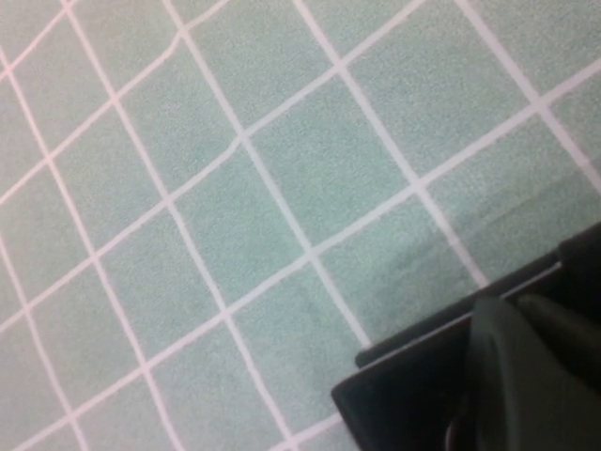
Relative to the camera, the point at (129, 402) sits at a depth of 20.9cm.
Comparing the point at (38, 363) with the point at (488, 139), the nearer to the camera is the point at (488, 139).
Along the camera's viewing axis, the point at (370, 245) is 17.6cm out.
